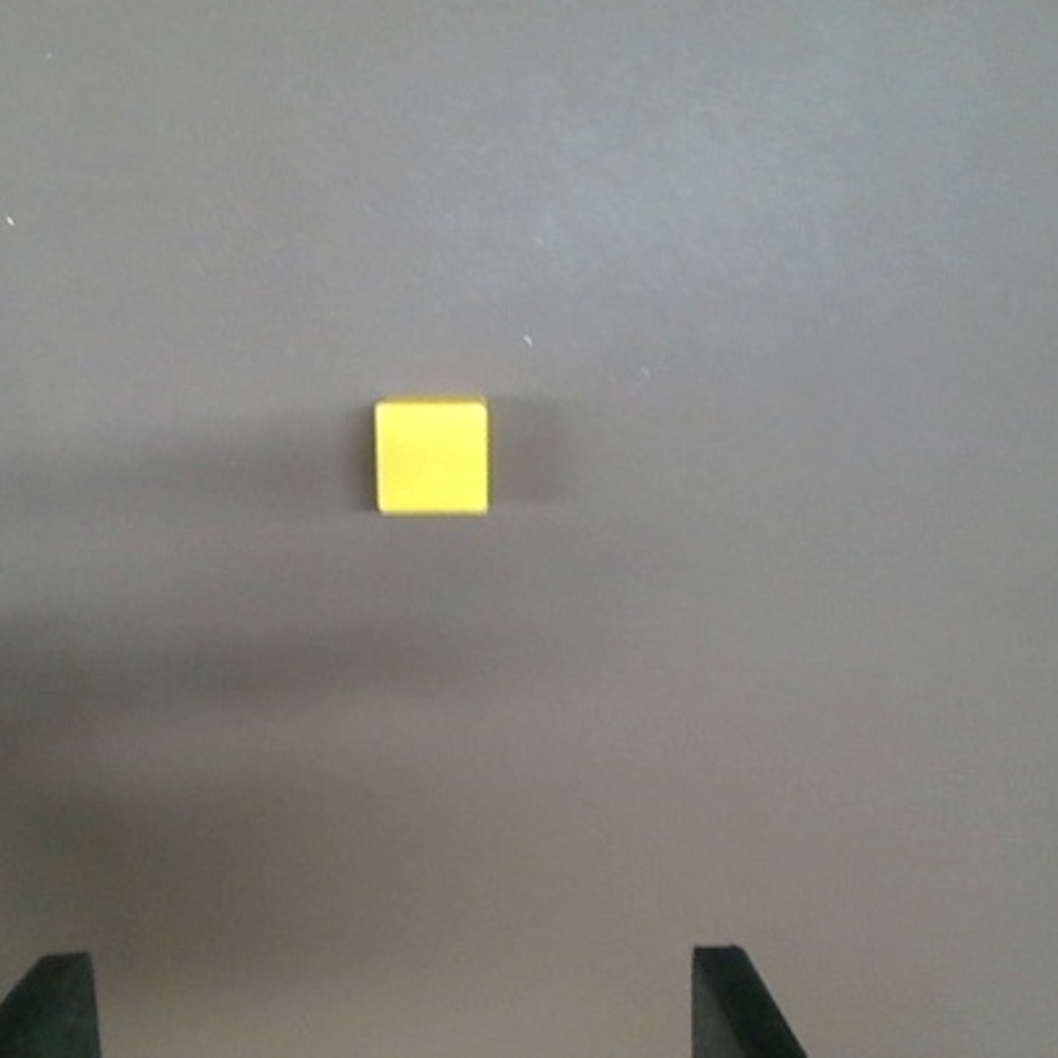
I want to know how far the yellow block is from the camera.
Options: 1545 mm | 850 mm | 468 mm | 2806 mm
468 mm
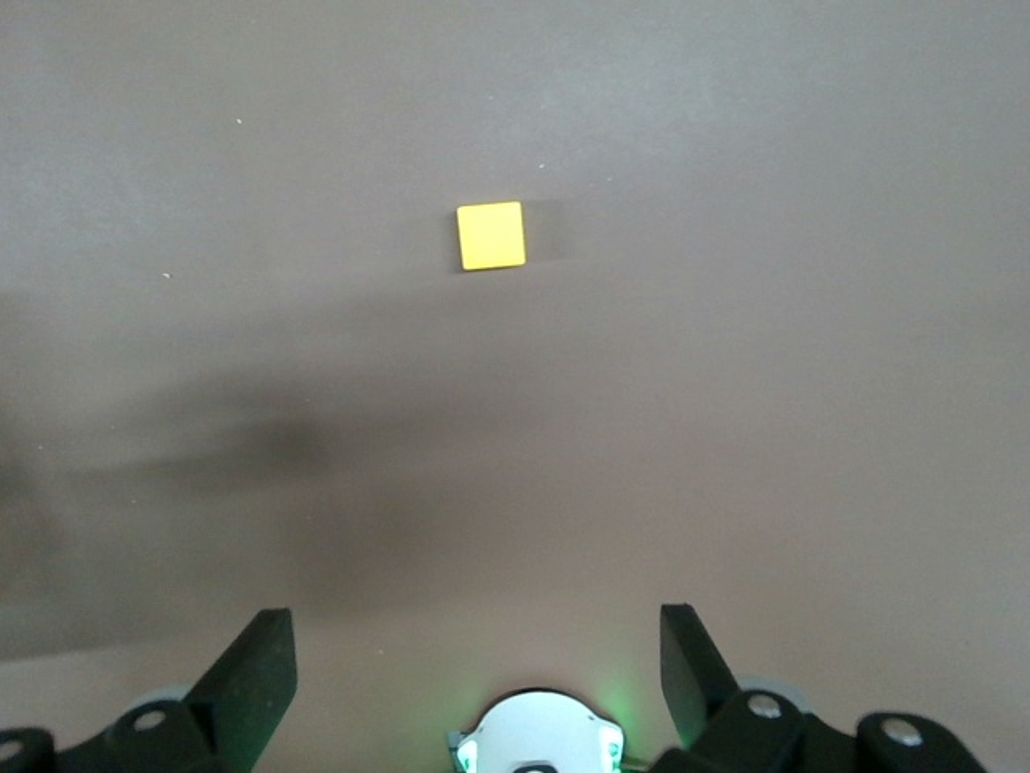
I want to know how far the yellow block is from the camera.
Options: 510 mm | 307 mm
510 mm
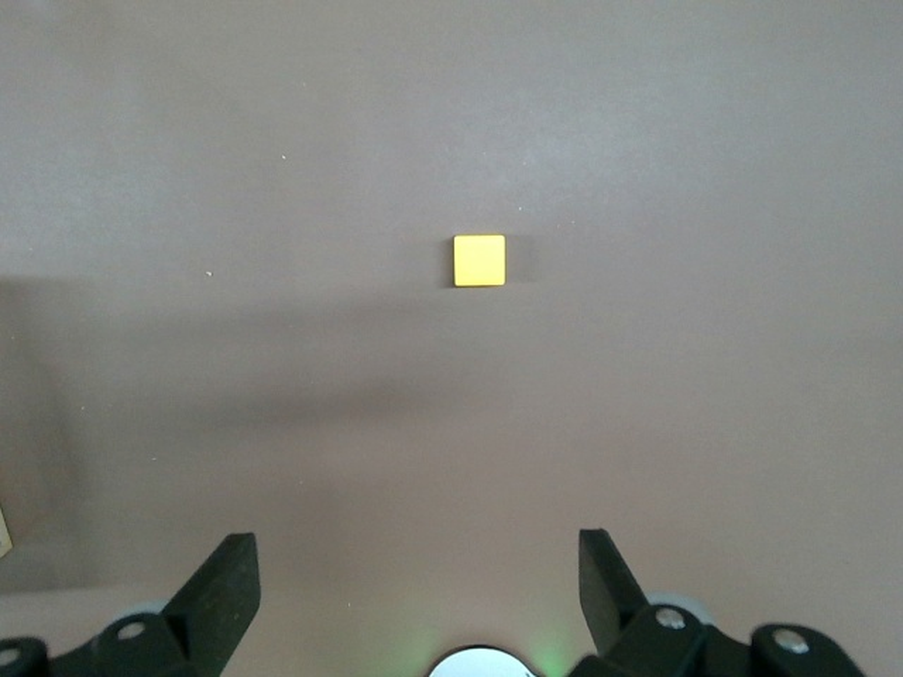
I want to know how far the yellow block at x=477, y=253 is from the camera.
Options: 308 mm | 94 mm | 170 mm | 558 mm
558 mm
